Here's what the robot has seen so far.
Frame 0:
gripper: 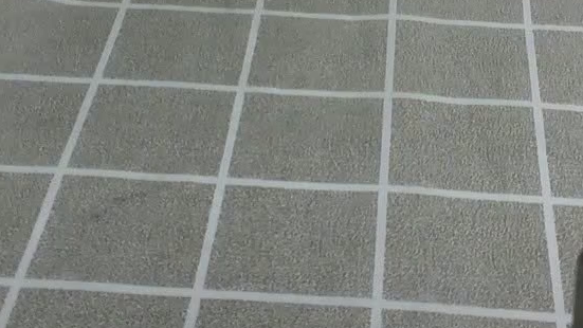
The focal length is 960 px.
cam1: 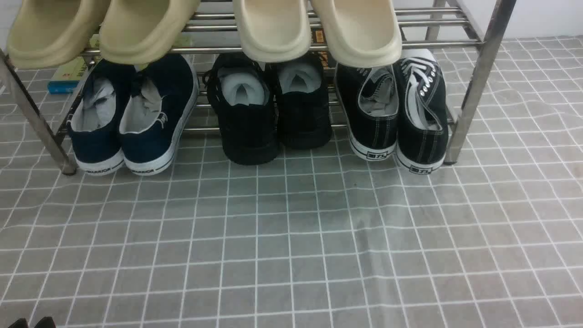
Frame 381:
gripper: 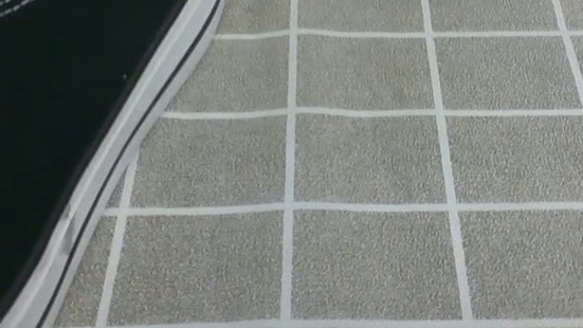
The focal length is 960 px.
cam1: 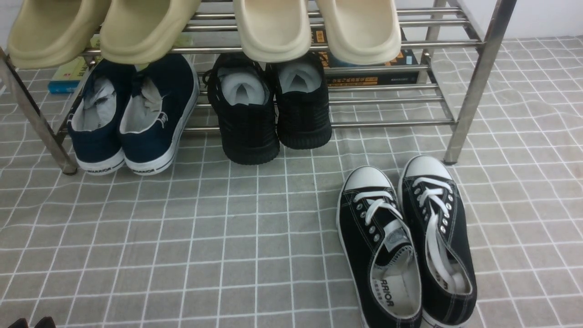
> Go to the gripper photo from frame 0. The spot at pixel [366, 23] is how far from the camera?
The z-distance from the camera to the spot at pixel [366, 23] is 0.335m.
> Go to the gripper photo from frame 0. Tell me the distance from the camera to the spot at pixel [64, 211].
The distance between the lens and the spot at pixel [64, 211] is 0.281m.
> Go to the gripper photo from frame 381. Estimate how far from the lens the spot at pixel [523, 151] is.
Looking through the camera, the spot at pixel [523, 151] is about 0.297m away.
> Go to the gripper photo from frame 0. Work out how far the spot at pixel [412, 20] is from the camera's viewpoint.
The spot at pixel [412, 20] lies at roughly 0.336m from the camera.
